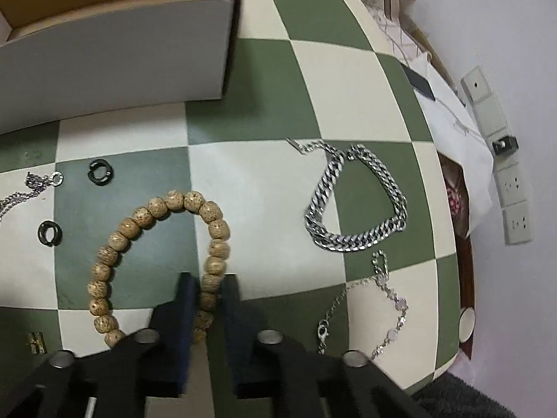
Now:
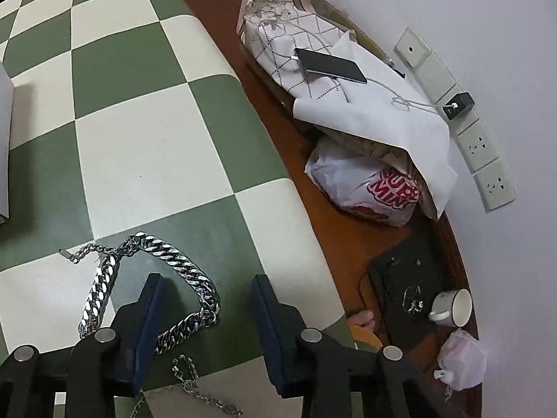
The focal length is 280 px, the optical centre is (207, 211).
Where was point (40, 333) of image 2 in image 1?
[253, 215]
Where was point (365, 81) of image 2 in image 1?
[434, 99]
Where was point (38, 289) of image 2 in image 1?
[258, 169]
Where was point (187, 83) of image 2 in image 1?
[374, 52]
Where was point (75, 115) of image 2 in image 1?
[288, 36]
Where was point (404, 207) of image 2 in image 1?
hidden
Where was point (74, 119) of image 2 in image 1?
[288, 39]
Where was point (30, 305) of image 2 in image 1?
[245, 183]
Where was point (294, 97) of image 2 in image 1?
hidden
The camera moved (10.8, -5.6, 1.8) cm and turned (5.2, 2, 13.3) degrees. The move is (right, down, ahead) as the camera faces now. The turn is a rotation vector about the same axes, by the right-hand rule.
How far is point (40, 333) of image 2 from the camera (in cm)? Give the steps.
Same point in image 1: (253, 215)
Lens distortion: too large to triangulate
Estimated depth ≈ 11.9 cm
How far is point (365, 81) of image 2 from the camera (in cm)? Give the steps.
Same point in image 1: (434, 99)
Lens distortion: too large to triangulate
Estimated depth ≈ 47.4 cm
